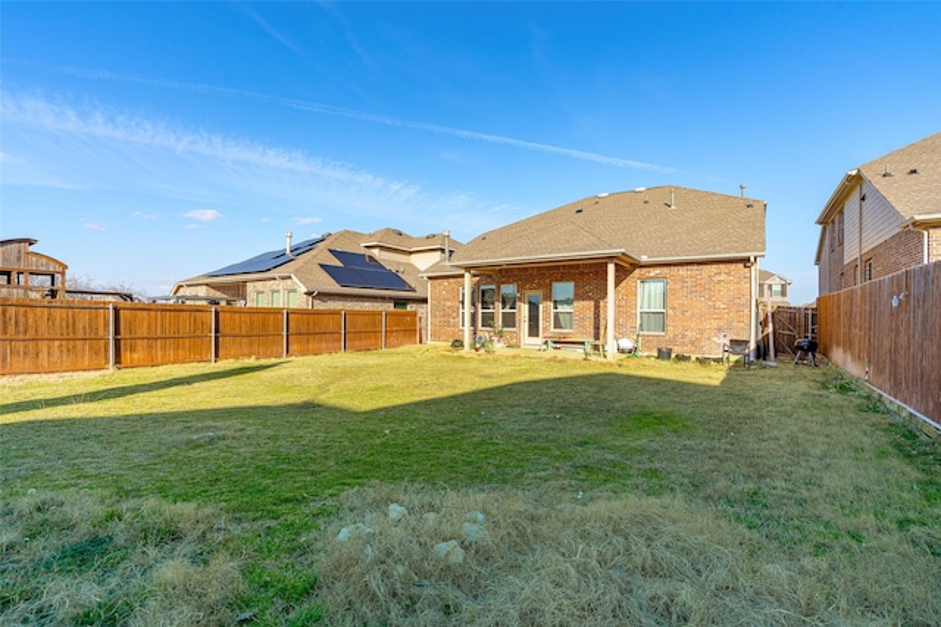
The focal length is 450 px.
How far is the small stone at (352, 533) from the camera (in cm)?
284.2
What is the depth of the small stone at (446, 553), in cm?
263.9
